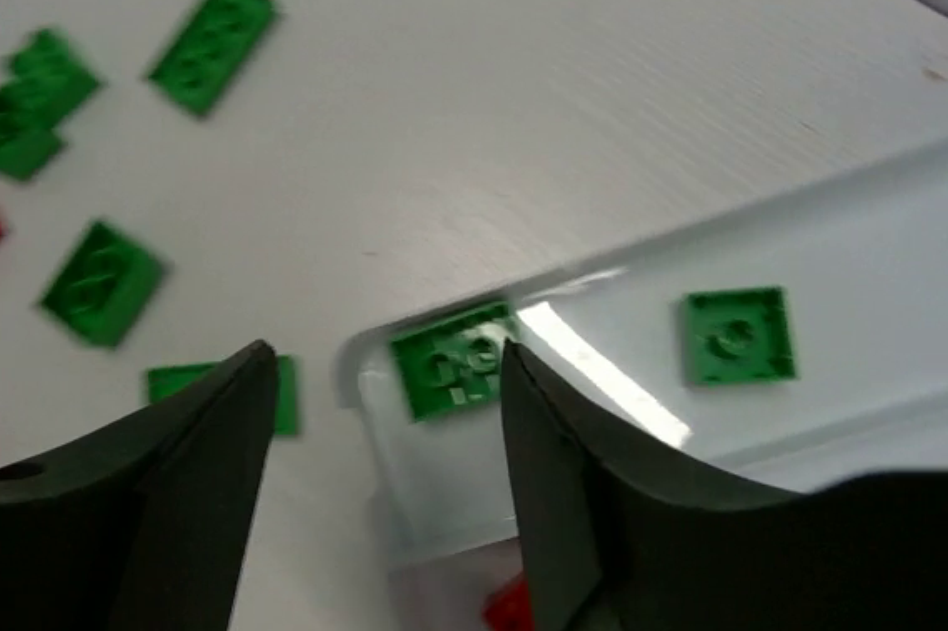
[request] Along the image's horizontal axis, which side of the jaws does the small green brick seen at x=99, y=295 fall on?
[reply] left
[request] Along the horizontal axis, is the gripper to the left of the white tray seen at x=853, y=245? Yes or no?
[reply] yes
